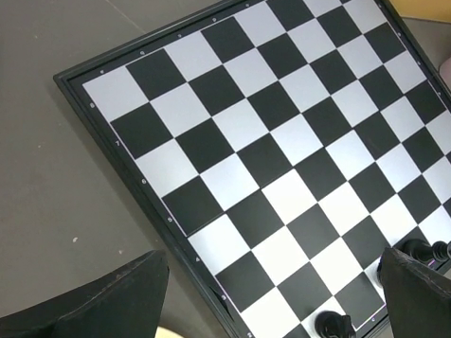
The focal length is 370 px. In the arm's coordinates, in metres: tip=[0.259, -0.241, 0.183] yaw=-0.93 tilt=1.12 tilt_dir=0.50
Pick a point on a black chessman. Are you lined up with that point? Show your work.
Black chessman: at (333, 327)
Spot straight below the gripper: (223, 277)
Error right in the picture ≈ 0.083 m
Error up in the picture ≈ -0.038 m
Picture right, in the arm's axes = (cos(yaw), sin(yaw)) = (cos(-0.93), sin(-0.93)) = (0.598, -0.802)
Picture up, in the arm's axes = (-sin(yaw), cos(yaw)) = (0.802, 0.598)
Move = error right · picture right + error up · picture up = 0.083 · (0.598, -0.802) + (-0.038) · (0.802, 0.598) = (0.019, -0.089) m
Goal = tip + move = (0.259, -0.241) + (0.019, -0.089) = (0.278, -0.330) m
Distance to move = √(0.019² + (-0.089)²) = 0.091 m
Lined up (within 0.02 m)? 0.091 ≥ 0.02, so no
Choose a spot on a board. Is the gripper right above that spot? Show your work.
Board: at (280, 128)
Spot straight below the gripper: (223, 277)
Error right in the picture ≈ 0.045 m
Error up in the picture ≈ 0.127 m
Picture right, in the arm's axes = (cos(yaw), sin(yaw)) = (cos(-0.93), sin(-0.93)) = (0.598, -0.802)
Picture up, in the arm's axes = (-sin(yaw), cos(yaw)) = (0.802, 0.598)
Move = error right · picture right + error up · picture up = 0.045 · (0.598, -0.802) + 0.127 · (0.802, 0.598) = (0.129, 0.040) m
Goal = tip + move = (0.259, -0.241) + (0.129, 0.040) = (0.388, -0.201) m
Distance to move = √(0.129² + 0.040²) = 0.135 m
Lined up (within 0.02 m)? 0.135 ≥ 0.02, so no
